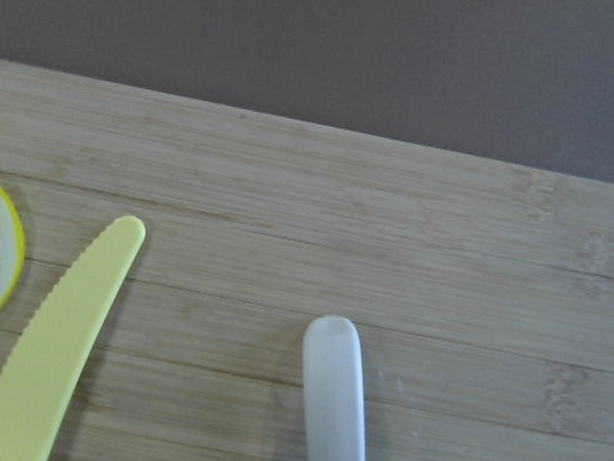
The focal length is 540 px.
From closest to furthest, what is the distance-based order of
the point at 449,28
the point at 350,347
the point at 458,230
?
the point at 350,347, the point at 458,230, the point at 449,28

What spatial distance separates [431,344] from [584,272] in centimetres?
5.8

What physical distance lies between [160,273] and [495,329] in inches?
4.22

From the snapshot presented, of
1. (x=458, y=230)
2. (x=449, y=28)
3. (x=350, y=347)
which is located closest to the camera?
(x=350, y=347)

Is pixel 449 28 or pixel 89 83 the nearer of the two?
pixel 89 83

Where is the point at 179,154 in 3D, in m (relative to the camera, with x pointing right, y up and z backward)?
(-0.041, 0.025, -0.172)

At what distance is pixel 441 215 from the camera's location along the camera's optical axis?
179 millimetres

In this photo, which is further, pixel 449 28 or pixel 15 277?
pixel 449 28

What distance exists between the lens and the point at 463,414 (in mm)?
168

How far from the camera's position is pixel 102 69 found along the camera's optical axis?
0.626 feet

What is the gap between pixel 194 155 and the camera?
0.17 meters

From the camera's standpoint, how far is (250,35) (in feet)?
0.65

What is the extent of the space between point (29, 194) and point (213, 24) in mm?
90

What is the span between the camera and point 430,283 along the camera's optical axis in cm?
17.4

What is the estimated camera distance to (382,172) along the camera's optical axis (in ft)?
0.59

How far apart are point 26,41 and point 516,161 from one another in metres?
0.18

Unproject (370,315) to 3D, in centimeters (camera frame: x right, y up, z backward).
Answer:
(2.0, -2.7, -17.0)

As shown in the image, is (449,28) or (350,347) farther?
(449,28)

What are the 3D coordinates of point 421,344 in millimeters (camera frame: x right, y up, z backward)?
(36, -36, -171)

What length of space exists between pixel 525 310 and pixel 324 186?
76 millimetres

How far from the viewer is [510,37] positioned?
210mm

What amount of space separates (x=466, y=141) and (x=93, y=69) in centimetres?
13.9

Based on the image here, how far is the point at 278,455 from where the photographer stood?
0.16 metres
